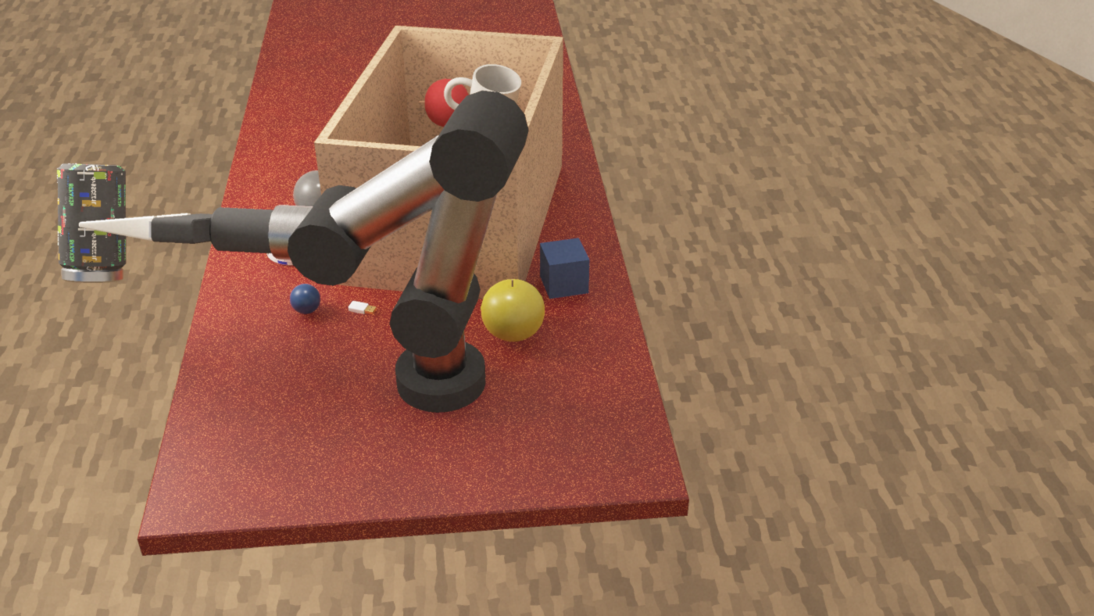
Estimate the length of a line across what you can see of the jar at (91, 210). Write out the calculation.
Actual size ≈ 13.8 cm
Edges: (91, 164), (91, 282)
Apparent size = 282 − 164 = 118 px
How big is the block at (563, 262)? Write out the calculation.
Actual size ≈ 7.7 cm
Edges: (561, 240), (568, 296)
Apparent size = √((568 − 561)² + (296 − 240)²) = 56 px
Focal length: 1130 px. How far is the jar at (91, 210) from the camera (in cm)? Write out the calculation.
Depth = focal length × actual size / apparent size = 1130 × 13.8 / 118 = 132.2 cm
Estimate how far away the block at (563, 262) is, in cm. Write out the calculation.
Depth = focal length × actual size / apparent size = 1130 × 7.7 / 56 = 155.4 cm
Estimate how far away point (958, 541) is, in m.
2.252
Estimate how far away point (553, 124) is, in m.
1.696
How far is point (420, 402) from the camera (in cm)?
134.7
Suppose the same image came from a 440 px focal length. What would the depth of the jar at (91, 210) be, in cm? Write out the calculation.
Depth = focal length × actual size / apparent size = 440 × 13.8 / 118 = 51.5 cm
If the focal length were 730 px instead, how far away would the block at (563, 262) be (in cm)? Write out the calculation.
Depth = focal length × actual size / apparent size = 730 × 7.7 / 56 = 100.4 cm
